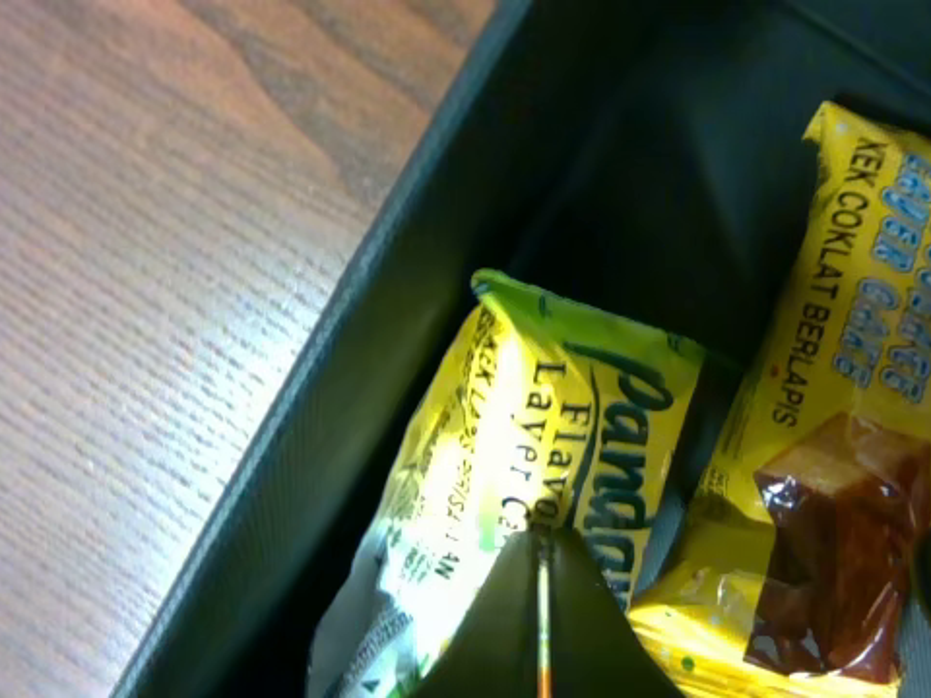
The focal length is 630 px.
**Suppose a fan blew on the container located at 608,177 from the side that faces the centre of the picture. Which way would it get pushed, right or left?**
right

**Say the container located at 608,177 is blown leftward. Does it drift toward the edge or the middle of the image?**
the middle

